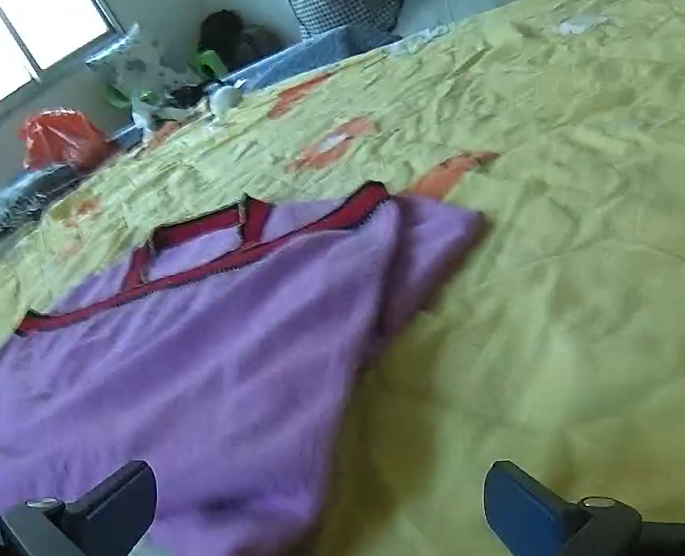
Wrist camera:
- At which pixel can you see the yellow bed cover, and how far away, in inches?
- x=599, y=184, 10.8 inches
- What's the length of the vector from pixel x=236, y=232 to pixel x=90, y=12? Tell me briefly.
- It comes to 112.4 inches.
- distance from camera to pixel x=638, y=397? Tell me briefly.
- About 6.6 inches.
